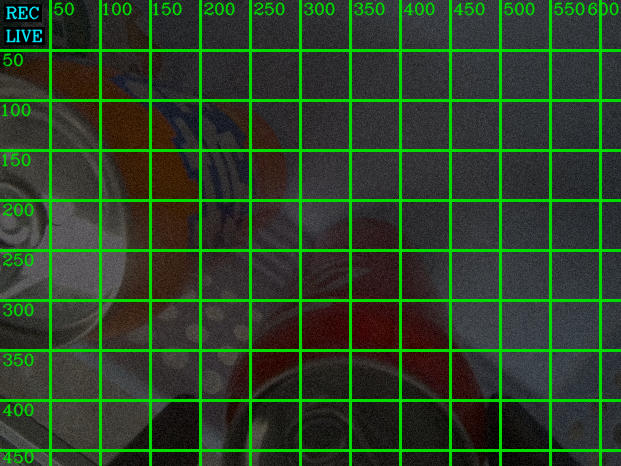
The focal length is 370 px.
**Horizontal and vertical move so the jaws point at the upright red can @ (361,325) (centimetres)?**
Right: 0.4 centimetres, up: 2.9 centimetres.

